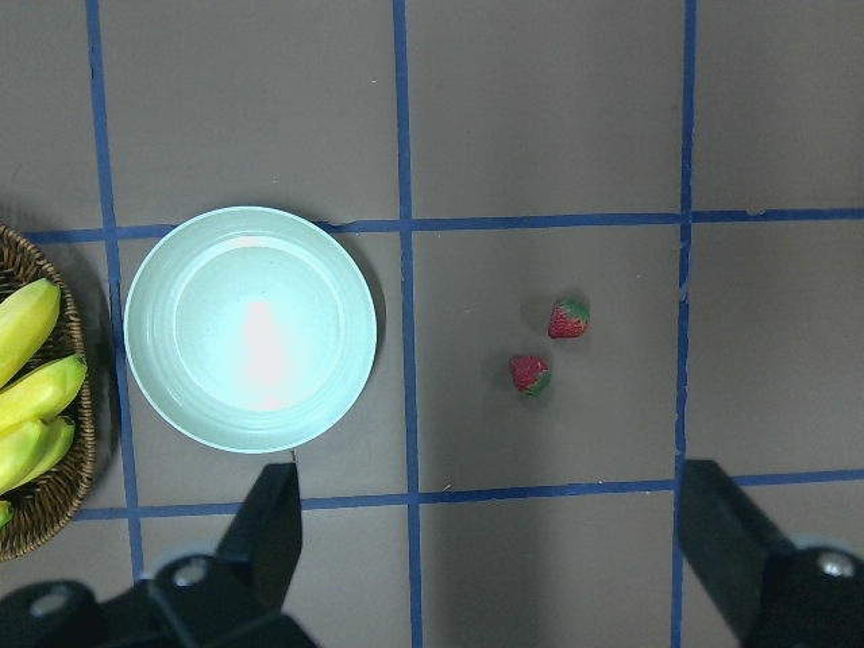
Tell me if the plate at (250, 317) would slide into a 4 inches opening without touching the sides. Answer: Nope
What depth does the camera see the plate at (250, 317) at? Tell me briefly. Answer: It's about 20.3 inches away.
